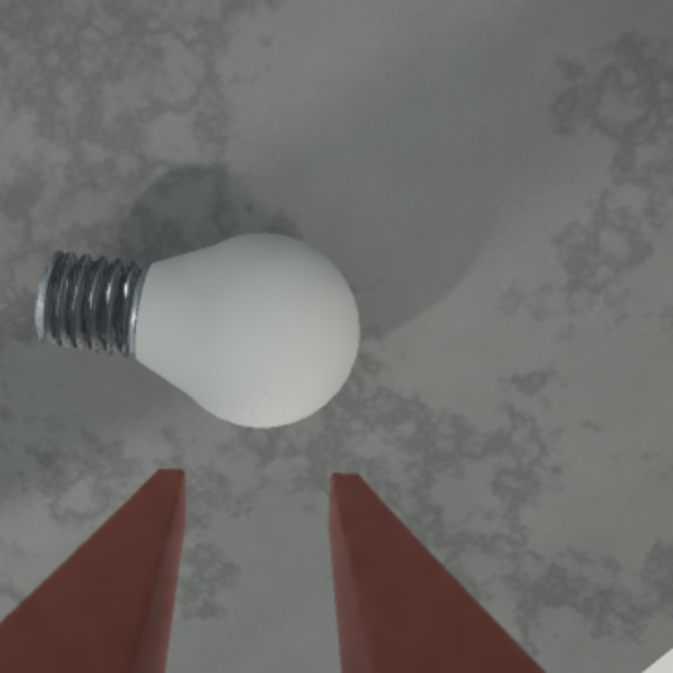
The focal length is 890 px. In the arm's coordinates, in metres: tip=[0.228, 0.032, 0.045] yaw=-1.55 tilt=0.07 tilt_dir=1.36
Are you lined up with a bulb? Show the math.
Bulb: pixel (216, 322)
Where the gripper would land: (293, 285)
Error right in the image: about -0.018 m
Error up in the image: about -0.009 m
Image right, in the arm's axes = (cos(yaw), sin(yaw)) = (cos(-1.55), sin(-1.55)) = (0.021, -1.000)
Image up, in the arm's axes = (-sin(yaw), cos(yaw)) = (1.000, 0.021)
Move = error right * image right + error up * image up = -0.018 * (0.021, -1.000) + (-0.009) * (1.000, 0.021) = (-0.009, 0.018) m
Goal = tip + move = (0.228, 0.032) + (-0.009, 0.018) = (0.219, 0.050) m
Length of the move = sqrt((-0.009)^2 + 0.018^2) = 0.02012 m
Lined up (within 0.02 m)? 0.02012 >= 0.02, so no
